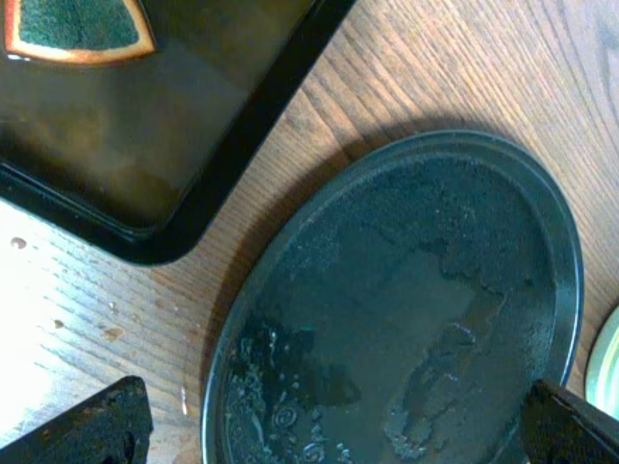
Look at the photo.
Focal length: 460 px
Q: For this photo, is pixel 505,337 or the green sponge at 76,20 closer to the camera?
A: green sponge at 76,20
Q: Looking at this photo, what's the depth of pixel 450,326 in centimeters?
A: 36.5
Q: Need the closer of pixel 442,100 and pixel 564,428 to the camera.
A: pixel 564,428
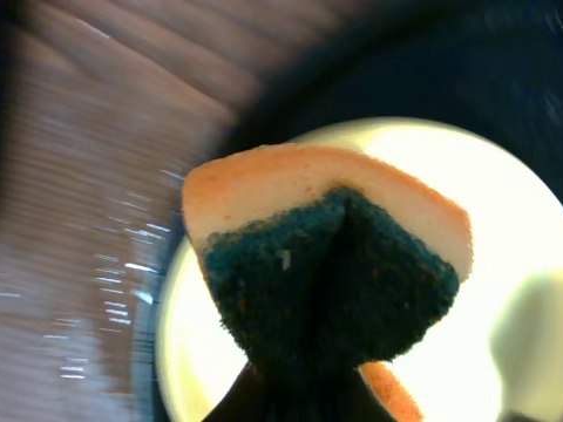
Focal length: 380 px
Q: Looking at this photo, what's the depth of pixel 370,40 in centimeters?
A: 16.0
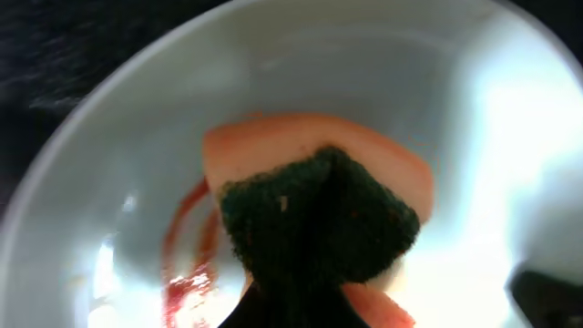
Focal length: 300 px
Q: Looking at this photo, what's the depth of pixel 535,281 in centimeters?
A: 12.4
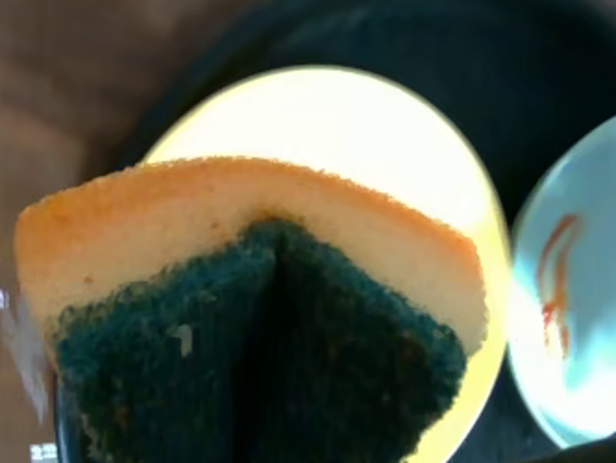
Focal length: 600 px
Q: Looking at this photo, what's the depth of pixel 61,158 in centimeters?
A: 21.9
